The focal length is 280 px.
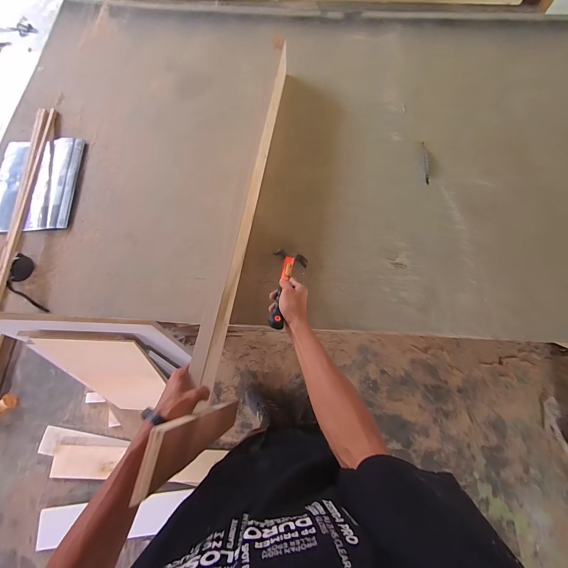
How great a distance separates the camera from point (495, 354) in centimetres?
140.8

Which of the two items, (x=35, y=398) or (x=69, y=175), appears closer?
(x=69, y=175)

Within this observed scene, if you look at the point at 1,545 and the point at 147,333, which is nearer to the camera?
the point at 147,333

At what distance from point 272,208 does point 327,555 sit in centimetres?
72.2

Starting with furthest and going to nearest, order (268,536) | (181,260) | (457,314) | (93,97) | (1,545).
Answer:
1. (1,545)
2. (93,97)
3. (181,260)
4. (457,314)
5. (268,536)

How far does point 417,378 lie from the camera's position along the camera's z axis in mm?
1423

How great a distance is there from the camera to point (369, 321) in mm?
689

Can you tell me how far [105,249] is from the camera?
0.746 metres

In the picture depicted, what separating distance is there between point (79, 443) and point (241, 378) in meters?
0.813

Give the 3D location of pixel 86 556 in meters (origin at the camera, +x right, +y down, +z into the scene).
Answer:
(-0.251, 0.346, 0.356)

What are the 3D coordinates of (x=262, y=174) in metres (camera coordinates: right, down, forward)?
(-0.062, -0.321, 0.820)

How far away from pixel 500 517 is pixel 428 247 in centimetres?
139.1

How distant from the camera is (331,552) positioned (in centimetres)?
23.1

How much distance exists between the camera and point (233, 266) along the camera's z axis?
0.647 metres

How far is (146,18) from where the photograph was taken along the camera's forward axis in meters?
1.034

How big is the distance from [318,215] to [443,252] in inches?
13.69

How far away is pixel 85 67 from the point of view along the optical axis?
97.1 centimetres

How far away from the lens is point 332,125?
875 mm

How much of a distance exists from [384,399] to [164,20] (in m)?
1.838

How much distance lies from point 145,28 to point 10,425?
6.053ft

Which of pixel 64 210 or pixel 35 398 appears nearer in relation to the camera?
pixel 64 210

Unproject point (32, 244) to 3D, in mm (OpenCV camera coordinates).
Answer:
(-680, -107, 756)

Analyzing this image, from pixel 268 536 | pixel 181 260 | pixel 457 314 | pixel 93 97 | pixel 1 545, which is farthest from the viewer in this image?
pixel 1 545
